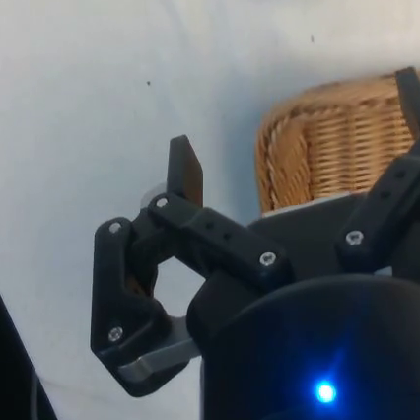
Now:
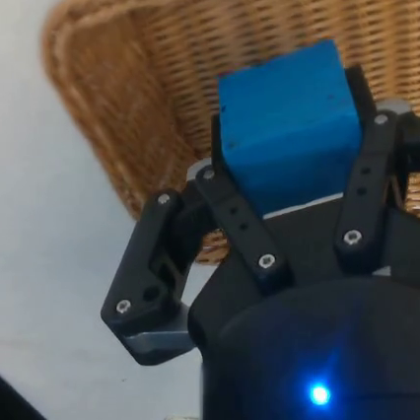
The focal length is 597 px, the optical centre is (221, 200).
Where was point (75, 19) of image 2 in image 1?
[292, 116]
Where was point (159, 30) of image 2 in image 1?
[321, 129]
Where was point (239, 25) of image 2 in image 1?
[384, 134]
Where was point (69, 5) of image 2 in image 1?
[295, 105]
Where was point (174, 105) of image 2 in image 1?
[313, 188]
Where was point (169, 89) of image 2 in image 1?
[313, 175]
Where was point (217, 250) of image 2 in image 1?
hidden
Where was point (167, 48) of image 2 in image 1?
[322, 144]
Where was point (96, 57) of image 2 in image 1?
[284, 144]
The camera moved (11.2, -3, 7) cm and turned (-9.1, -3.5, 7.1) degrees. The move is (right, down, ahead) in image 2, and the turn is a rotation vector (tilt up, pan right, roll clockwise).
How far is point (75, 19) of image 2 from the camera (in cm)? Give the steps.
Match in image 1: (292, 116)
Lens distortion: small
With the camera's turn undone = (292, 116) rotated by (9.1, 3.5, -7.1) degrees = (315, 4)
Shift in x = 315 - 75 = 240 px
Pixels from centre = 315 - 221 = 94 px
Depth = (focal length * move right - pixels from centre * move ahead) / shift = (597 * 11.2 - 94 * 7) / 240 = (6686.4 - 658) / 240 = 6028.4 / 240 = 25.1 cm
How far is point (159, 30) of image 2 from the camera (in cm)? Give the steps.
Match in image 1: (321, 129)
Lens distortion: small
With the camera's turn undone = (321, 129) rotated by (9.1, 3.5, -7.1) degrees = (347, 14)
Shift in x = 347 - 159 = 188 px
Pixels from centre = 347 - 221 = 126 px
Depth = (focal length * move right - pixels from centre * move ahead) / shift = (597 * 11.2 - 126 * 7) / 188 = (6686.4 - 882) / 188 = 5804.4 / 188 = 30.9 cm
